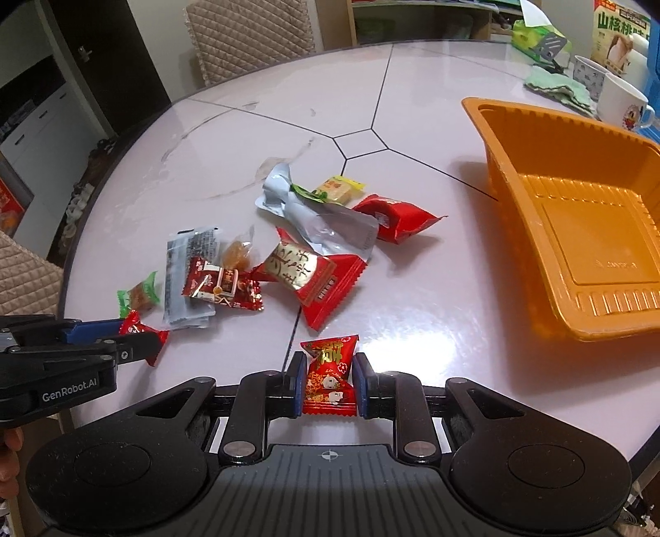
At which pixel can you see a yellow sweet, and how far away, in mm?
[340, 187], 243 mm

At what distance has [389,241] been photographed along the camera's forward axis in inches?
8.22

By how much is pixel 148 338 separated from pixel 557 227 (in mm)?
326

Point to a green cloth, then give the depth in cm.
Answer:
(557,88), 30.7 cm

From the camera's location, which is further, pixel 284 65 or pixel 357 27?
pixel 357 27

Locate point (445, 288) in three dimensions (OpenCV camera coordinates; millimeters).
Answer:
(78, 1, 199)

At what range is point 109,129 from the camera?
216.9 cm

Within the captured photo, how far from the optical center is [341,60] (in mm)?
452

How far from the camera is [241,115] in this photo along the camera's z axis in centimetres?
37.4

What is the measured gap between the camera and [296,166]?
288mm

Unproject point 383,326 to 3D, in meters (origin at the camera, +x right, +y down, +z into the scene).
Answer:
(0.034, 0.025, 0.192)

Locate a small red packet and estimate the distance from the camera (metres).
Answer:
[222, 284], 0.198 metres

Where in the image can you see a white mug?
(623, 103)

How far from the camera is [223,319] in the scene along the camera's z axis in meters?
0.210

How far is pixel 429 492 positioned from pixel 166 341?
0.216 meters

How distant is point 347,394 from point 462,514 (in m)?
0.094

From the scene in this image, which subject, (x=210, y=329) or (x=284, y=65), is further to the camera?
(x=284, y=65)

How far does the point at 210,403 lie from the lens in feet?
0.270

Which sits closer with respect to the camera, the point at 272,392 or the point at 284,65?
the point at 272,392

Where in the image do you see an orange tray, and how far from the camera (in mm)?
[532,165], 232 mm

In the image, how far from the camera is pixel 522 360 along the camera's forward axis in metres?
0.165

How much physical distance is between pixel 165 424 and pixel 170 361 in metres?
0.161

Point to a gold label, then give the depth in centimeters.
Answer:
[313, 276], 18.3 centimeters
